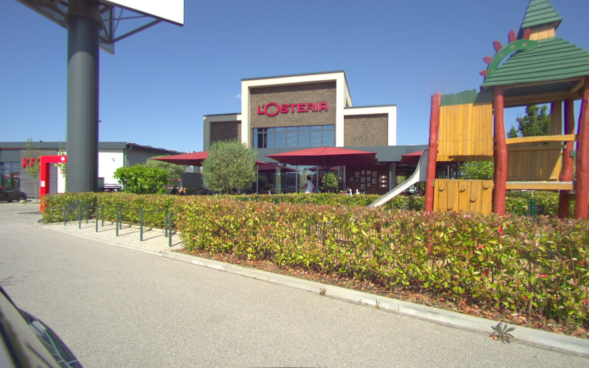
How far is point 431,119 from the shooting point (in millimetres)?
6282

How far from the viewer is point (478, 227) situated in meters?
3.27

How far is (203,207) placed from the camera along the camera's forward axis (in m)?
6.09

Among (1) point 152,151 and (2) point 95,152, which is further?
(1) point 152,151

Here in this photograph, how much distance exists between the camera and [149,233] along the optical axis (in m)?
9.64

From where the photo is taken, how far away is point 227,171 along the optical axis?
29.4 feet

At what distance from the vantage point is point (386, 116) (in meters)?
21.5

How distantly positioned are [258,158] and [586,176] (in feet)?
24.5

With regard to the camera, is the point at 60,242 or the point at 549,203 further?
the point at 549,203

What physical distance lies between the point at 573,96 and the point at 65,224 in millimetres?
16009

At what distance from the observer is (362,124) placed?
21874 millimetres

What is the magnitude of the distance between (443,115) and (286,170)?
1907cm

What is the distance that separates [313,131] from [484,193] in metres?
17.7

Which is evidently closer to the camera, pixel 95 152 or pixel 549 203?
pixel 549 203

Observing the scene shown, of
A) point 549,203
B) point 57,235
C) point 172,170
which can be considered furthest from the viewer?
point 172,170

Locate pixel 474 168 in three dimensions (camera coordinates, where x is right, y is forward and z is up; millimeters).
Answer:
(6026, 9975, 460)

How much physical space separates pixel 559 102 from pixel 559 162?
1.19 meters

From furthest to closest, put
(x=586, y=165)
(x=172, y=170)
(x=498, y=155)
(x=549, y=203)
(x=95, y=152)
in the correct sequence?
(x=172, y=170), (x=95, y=152), (x=549, y=203), (x=498, y=155), (x=586, y=165)

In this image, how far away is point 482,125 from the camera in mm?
5872

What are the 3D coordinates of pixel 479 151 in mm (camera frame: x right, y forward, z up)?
(3666, 5918, 582)

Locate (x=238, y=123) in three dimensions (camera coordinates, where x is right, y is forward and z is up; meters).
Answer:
(-4.09, 24.46, 4.61)

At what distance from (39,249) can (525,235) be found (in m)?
9.59

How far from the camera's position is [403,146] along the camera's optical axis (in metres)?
17.0
